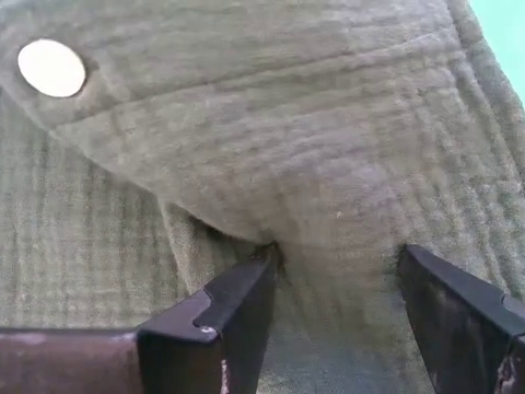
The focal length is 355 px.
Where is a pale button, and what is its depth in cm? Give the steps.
Position in the image: (50, 67)
Endpoints: (20, 52), (82, 84)
Apparent size = sqrt((82 - 20)**2 + (84 - 52)**2) = 70 px
Real size ~ 2.0 cm
Distance from the camera = focal length * real size / apparent size = 355 * 2.0 / 70 = 10.1 cm
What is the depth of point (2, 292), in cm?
10.7
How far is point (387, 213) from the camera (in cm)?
10.5
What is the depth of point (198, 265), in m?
0.108
